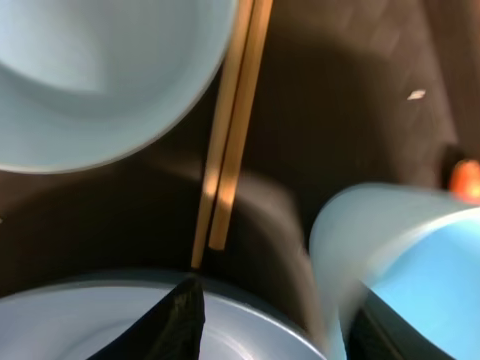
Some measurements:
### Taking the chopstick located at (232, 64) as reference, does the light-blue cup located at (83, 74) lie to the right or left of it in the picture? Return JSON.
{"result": "left"}

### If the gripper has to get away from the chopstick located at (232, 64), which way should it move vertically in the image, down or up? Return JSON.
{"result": "down"}

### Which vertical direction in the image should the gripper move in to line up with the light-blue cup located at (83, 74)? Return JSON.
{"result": "up"}

